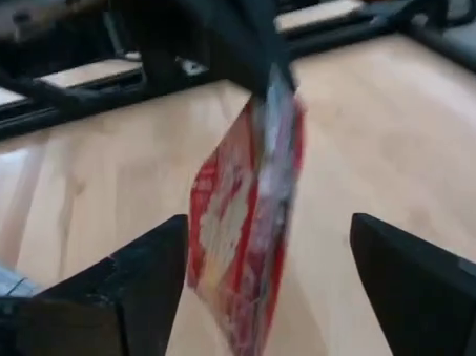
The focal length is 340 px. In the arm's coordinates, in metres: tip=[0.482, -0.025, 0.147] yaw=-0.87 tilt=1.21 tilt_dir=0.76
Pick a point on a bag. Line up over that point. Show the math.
Bag: pixel (250, 220)
Spot straight below the gripper: (269, 226)
Error right in the image ≈ -0.005 m
Error up in the image ≈ 0.005 m
Image right, in the arm's axes = (cos(yaw), sin(yaw)) = (cos(-0.87), sin(-0.87)) = (0.645, -0.764)
Image up, in the arm's axes = (-sin(yaw), cos(yaw)) = (0.764, 0.645)
Move = error right · image right + error up · image up = -0.005 · (0.645, -0.764) + 0.005 · (0.764, 0.645) = (0.001, 0.007) m
Goal = tip + move = (0.482, -0.025) + (0.001, 0.007) = (0.483, -0.018) m
Length of the move = √(0.001² + 0.007²) = 0.007 m
Lined up before moving (within 0.02 m)? 0.007 < 0.02, so yes
